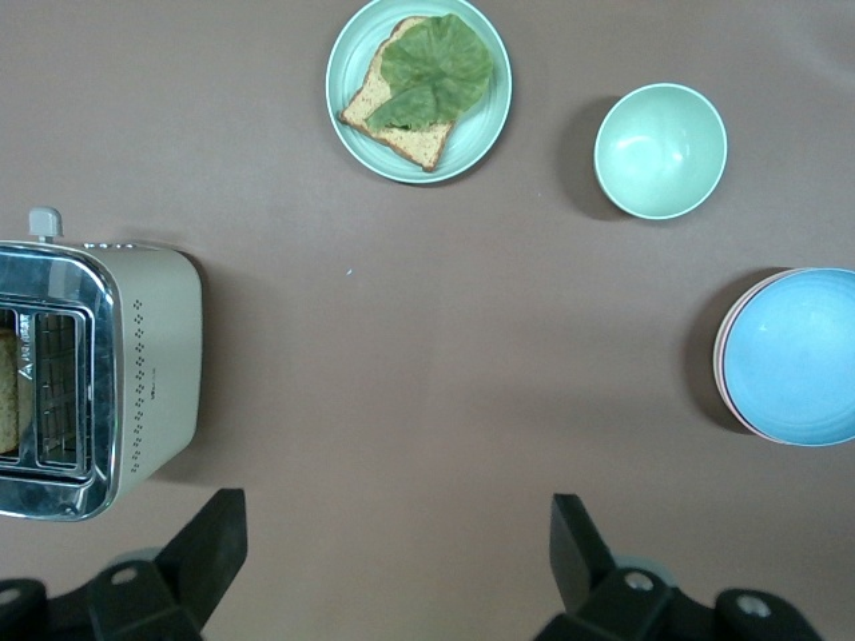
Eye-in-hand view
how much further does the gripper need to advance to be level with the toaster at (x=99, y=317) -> About 27.9 centimeters, forward only.
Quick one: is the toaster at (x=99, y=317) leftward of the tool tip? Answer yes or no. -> Yes.
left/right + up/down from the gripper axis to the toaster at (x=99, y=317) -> It's 27.4 centimeters left and 4.6 centimeters up in the gripper's frame.
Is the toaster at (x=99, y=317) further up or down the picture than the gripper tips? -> In the picture, the toaster at (x=99, y=317) appears further up.
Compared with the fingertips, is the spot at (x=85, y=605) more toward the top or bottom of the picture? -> The spot at (x=85, y=605) is closer to the bottom edge than the fingertips.
